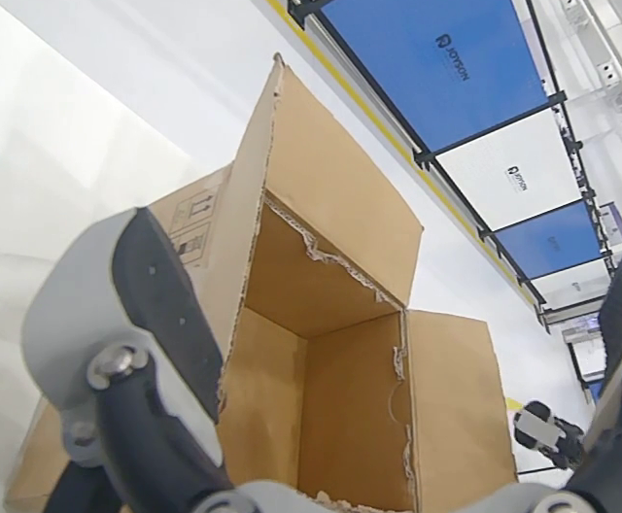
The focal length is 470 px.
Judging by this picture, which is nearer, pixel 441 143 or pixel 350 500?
pixel 350 500

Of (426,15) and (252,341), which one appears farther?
(426,15)

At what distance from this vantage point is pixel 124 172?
51.5cm

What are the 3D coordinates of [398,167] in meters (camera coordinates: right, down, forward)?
(0.548, -0.555, 2.829)

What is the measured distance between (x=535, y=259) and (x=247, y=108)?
351.9cm

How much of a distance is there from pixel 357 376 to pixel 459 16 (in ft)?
7.552

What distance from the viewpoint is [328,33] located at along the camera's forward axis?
2.378 meters

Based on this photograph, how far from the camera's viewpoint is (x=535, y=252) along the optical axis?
4147 mm

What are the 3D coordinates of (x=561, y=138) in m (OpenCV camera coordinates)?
(1.743, -0.823, 2.962)

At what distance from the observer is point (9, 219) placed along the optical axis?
0.412 m

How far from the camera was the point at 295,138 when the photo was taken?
1.460 feet

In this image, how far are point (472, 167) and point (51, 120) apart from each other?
3.146m

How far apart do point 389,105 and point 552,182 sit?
1566 mm

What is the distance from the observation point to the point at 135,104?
1362 millimetres

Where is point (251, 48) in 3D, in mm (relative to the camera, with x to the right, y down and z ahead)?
(-248, -858, 1902)

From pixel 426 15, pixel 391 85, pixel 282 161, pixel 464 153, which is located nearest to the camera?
pixel 282 161

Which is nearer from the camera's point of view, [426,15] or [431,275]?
[426,15]

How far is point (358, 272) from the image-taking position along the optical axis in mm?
517

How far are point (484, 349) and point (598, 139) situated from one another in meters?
6.525

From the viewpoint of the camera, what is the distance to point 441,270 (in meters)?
2.987

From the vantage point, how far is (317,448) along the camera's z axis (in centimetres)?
57.9

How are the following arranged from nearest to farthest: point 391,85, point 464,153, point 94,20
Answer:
point 94,20, point 391,85, point 464,153

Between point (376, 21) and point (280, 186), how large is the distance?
2238 millimetres
